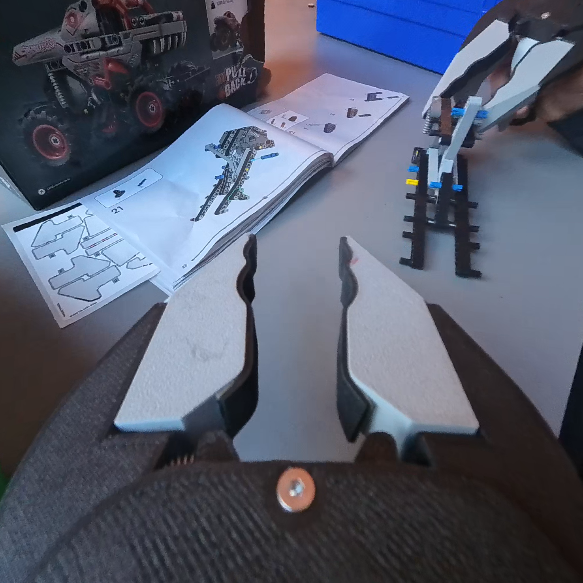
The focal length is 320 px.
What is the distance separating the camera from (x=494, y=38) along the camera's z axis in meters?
0.261

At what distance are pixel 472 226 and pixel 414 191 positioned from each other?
0.208 feet

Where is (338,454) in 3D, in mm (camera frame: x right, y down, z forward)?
(24, 79, 162)

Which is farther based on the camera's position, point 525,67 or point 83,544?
point 525,67

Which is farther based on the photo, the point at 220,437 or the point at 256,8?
the point at 256,8

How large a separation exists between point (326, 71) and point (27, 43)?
368 millimetres

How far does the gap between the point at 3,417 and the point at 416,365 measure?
7.87 inches

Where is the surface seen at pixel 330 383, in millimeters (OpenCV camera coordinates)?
(22, 51, 181)

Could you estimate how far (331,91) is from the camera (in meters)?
0.397

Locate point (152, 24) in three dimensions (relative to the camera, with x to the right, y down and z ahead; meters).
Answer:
(-0.109, -0.212, 0.240)

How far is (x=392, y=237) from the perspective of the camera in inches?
9.78

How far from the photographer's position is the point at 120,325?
19.8 cm

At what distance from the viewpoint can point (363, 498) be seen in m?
0.051

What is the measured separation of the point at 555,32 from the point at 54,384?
1.440 ft

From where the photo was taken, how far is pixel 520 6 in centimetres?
25.3

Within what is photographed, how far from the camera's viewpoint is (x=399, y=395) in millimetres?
69

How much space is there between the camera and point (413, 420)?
65mm

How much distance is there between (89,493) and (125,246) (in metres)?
0.207

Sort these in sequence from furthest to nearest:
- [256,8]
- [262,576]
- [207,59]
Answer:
[256,8]
[207,59]
[262,576]

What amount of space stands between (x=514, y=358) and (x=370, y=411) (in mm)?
170

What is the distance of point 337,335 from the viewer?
0.650 feet

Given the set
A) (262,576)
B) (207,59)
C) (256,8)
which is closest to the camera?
(262,576)
